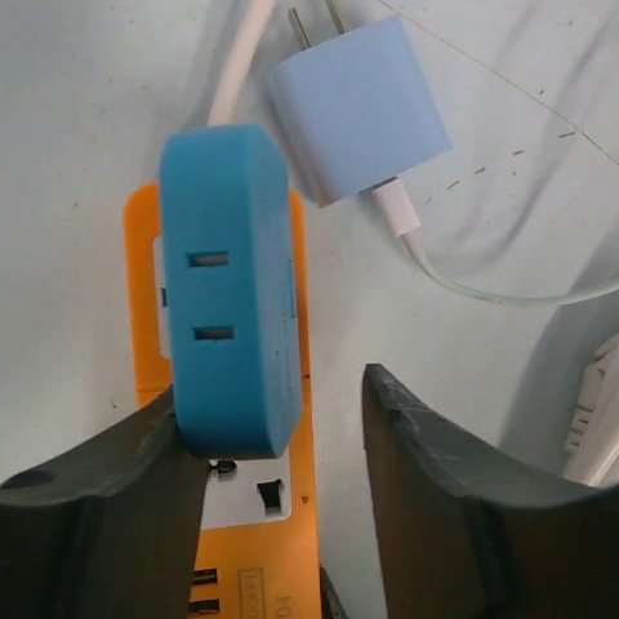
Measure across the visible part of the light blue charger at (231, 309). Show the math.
Physical size ~ 6.1 cm
Opposite edges: (220, 127), (241, 458)
Size in pixels = sqrt((241 - 220)**2 + (458 - 127)**2) = 332 px
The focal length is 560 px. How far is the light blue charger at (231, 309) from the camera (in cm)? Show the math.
Depth = focal length * physical size / size in pixels = 560 * 6.1 / 332 = 10.3 cm
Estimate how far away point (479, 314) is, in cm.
19.7
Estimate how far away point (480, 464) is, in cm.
8.1
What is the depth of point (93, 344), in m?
0.178
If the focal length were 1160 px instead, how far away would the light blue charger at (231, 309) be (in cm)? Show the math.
Depth = focal length * physical size / size in pixels = 1160 * 6.1 / 332 = 21.3 cm
